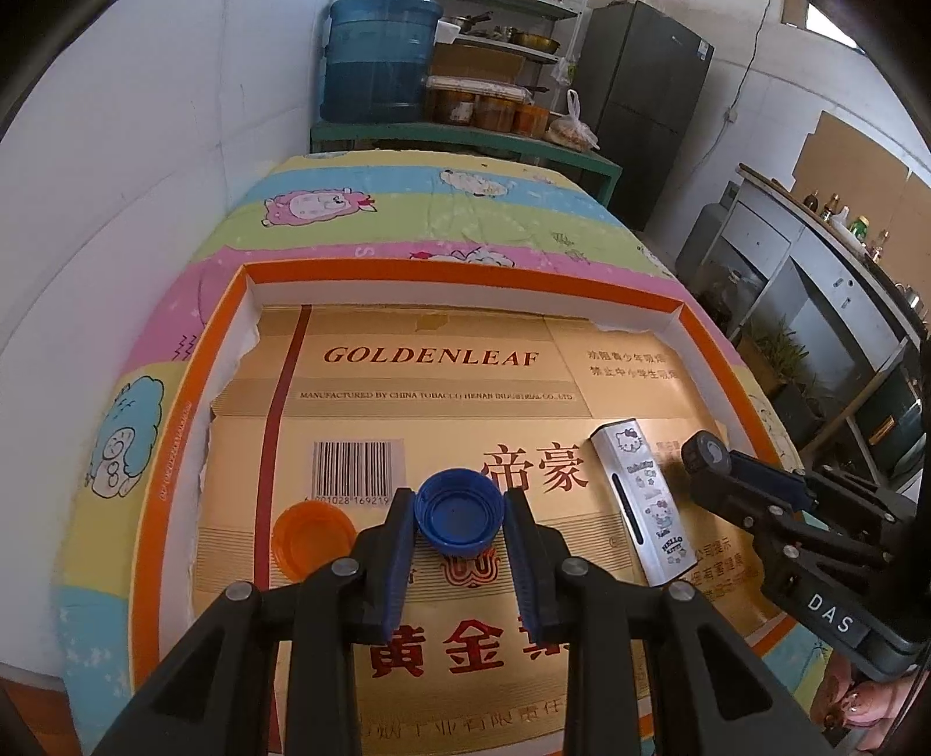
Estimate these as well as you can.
[request] Would pulling the blue bottle cap seen at (457, 505) toward the orange cap seen at (312, 534) mean dragging it to the left in the image?
[reply] yes
[request] Measuring horizontal pixel position from the image's left edge, is the orange cap seen at (312, 534) nearer to that edge than the blue bottle cap seen at (457, 505)?
[reply] yes
